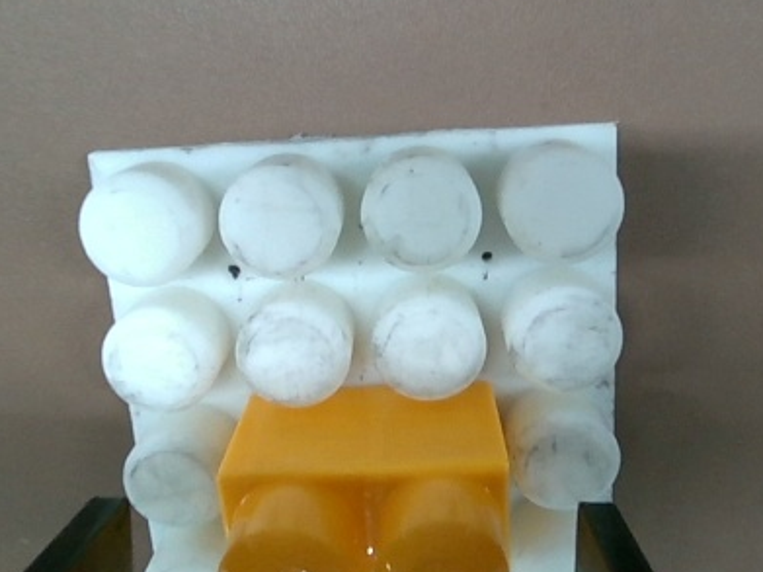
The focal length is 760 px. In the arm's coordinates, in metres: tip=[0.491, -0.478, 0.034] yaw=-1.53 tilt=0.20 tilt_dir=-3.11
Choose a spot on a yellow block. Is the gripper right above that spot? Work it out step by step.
Yellow block: at (363, 506)
Spot straight below the gripper: (356, 519)
Gap right in the picture ≈ 0.001 m
Gap up in the picture ≈ 0.004 m
Picture right, in the arm's axes = (cos(yaw), sin(yaw)) = (cos(-1.53), sin(-1.53)) = (0.041, -0.999)
Picture up, in the arm's axes = (-sin(yaw), cos(yaw)) = (0.999, 0.041)
Move = gap right * picture right + gap up * picture up = 0.001 * (0.041, -0.999) + 0.004 * (0.999, 0.041) = (0.004, -0.001) m
Goal = tip + move = (0.491, -0.478) + (0.004, -0.001) = (0.495, -0.479) m
Length of the move = sqrt(0.004^2 + (-0.001)^2) = 0.004 m
Lined up (within 0.02 m)? 0.004 < 0.02, so yes
